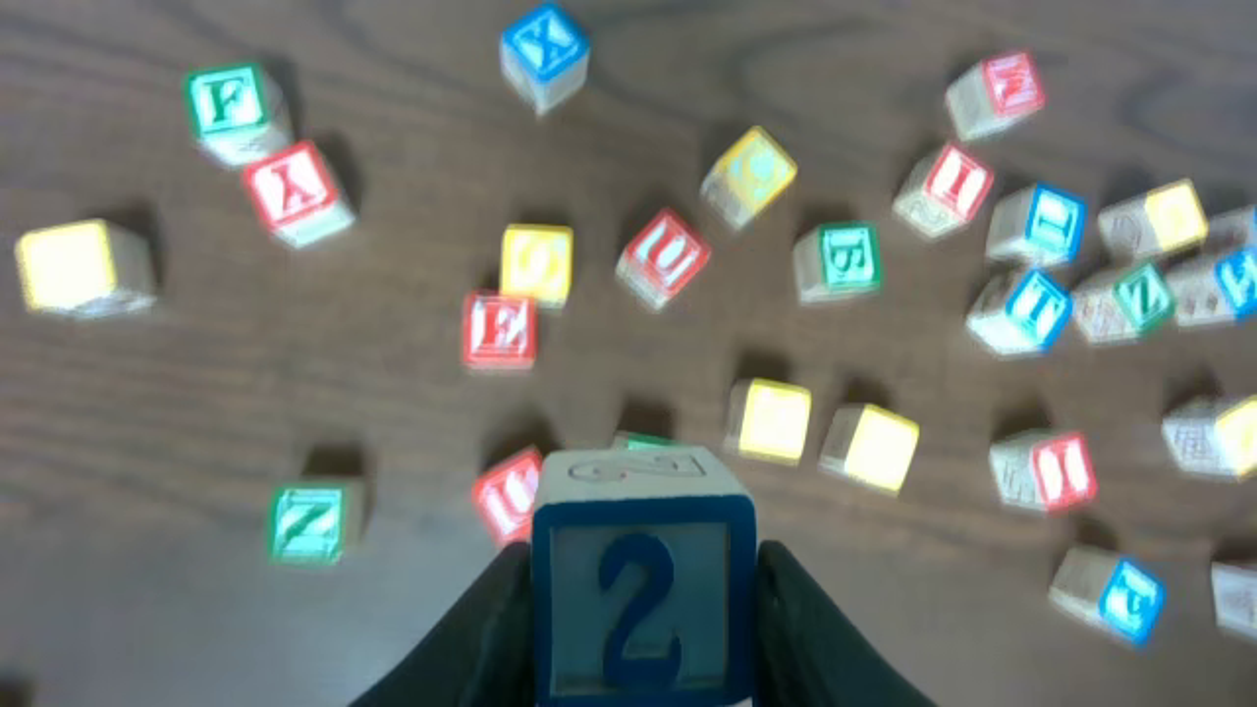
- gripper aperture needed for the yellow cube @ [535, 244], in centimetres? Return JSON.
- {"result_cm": 3.0}
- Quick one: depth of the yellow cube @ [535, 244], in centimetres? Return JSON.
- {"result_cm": 27.9}
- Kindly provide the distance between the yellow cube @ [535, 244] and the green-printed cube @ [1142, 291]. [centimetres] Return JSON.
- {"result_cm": 30.5}
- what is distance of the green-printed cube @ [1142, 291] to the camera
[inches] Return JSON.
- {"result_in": 12.7}
